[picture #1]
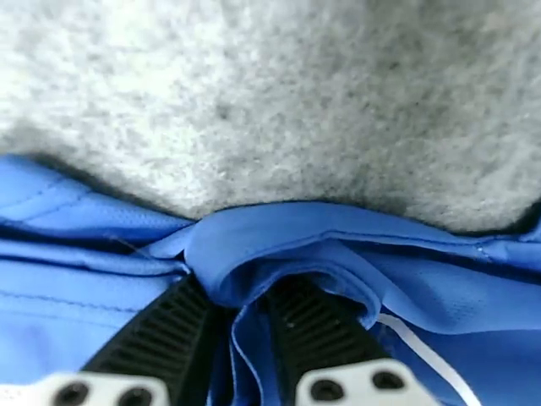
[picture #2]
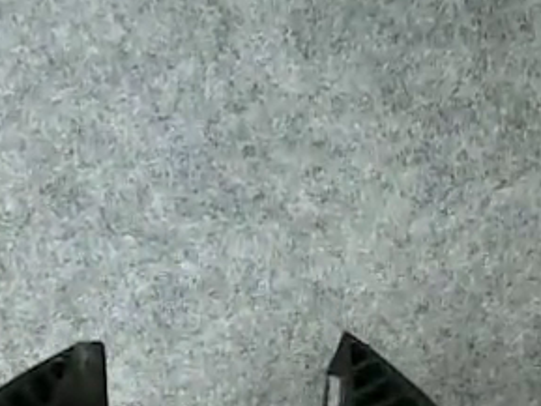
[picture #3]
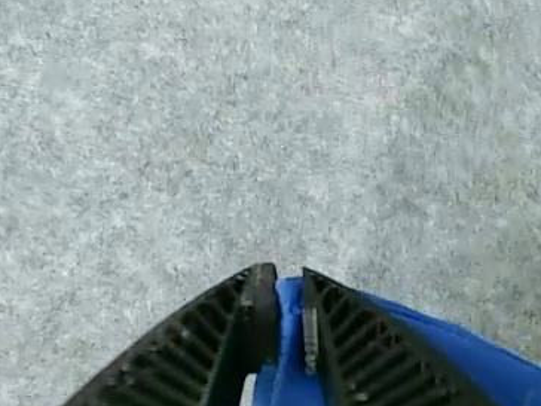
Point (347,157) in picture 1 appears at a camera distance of 11 centimetres.
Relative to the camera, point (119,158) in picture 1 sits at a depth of 11 centimetres.
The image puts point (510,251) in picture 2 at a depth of 23 centimetres.
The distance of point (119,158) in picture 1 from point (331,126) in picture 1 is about 6 centimetres.
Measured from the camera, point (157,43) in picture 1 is 9 centimetres away.
